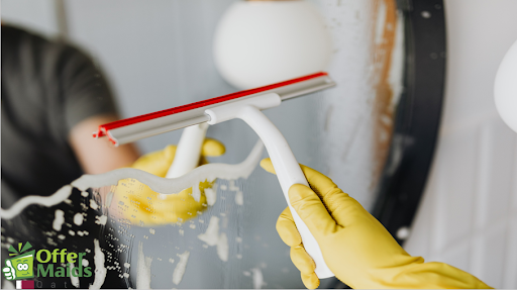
### Longest visible extent of the white squeegee handle located at (x=276, y=156) (m)? Digits only.
0.190

### How much distance separates the camera from the white squeegee handle located at (x=276, y=156) (m)? Digits only.
0.442

### Tell me how wide the white squeegee handle located at (x=276, y=156) is. Use m. Digits only.
0.021

